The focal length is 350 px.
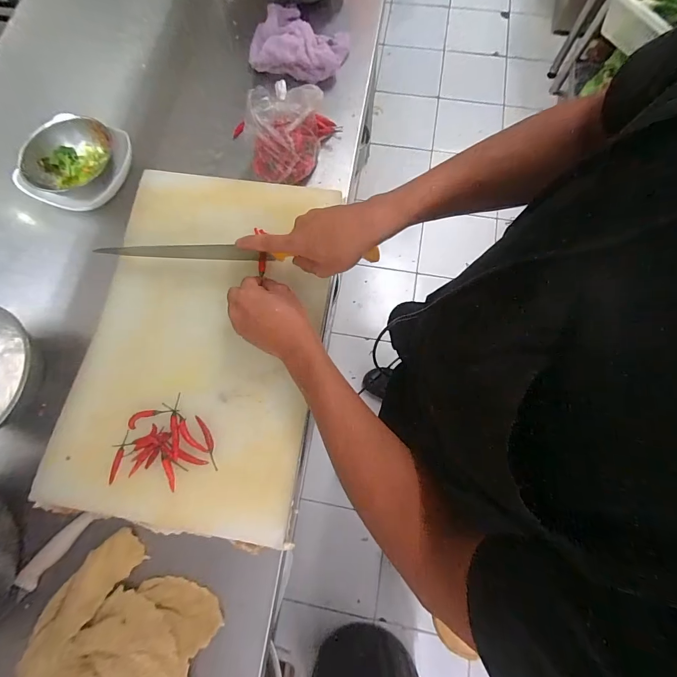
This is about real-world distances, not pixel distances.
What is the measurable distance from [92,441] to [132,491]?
7.7 centimetres

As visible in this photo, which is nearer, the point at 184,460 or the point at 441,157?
the point at 184,460

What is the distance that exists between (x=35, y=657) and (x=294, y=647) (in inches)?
37.76

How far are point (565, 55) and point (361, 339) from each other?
159.9 cm

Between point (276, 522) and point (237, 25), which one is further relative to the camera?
point (237, 25)

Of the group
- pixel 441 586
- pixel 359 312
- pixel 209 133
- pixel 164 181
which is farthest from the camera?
pixel 359 312

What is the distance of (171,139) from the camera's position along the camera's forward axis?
1.901ft

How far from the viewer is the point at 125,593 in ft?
1.33

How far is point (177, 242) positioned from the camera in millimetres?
494

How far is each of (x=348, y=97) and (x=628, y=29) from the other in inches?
39.70

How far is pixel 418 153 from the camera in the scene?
1.58 meters

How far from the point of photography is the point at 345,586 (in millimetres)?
1198

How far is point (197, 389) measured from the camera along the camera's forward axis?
43.9cm

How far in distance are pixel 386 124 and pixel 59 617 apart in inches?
74.56

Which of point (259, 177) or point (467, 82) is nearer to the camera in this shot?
point (259, 177)

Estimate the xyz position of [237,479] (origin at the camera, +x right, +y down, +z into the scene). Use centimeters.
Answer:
(-11.7, 16.0, 40.8)

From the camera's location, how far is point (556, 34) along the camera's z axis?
5.469 feet

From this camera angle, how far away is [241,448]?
0.42 m

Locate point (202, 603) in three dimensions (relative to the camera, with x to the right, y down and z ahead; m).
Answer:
(-0.155, 0.300, 0.410)

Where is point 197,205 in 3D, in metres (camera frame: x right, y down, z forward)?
(-0.199, -0.188, 0.482)

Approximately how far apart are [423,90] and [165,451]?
194.7 cm

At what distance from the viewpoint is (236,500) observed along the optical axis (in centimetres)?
40.1

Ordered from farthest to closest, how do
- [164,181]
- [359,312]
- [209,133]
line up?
[359,312] → [209,133] → [164,181]
